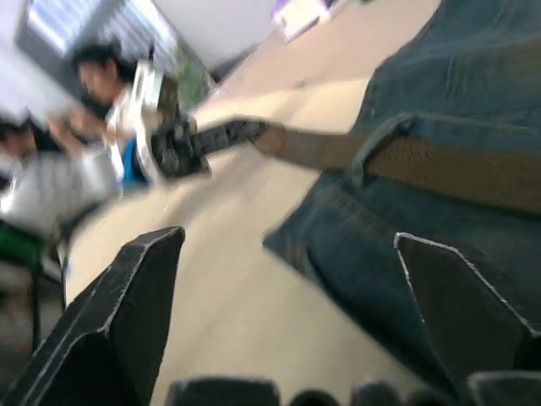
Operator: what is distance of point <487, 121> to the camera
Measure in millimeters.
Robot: 185
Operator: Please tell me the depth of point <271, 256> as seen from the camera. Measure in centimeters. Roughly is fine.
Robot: 24
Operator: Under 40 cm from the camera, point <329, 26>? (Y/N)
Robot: N
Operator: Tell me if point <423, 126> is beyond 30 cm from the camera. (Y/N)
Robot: N
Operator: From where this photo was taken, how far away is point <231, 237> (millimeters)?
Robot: 298
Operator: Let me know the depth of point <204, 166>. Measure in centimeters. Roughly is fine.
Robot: 31
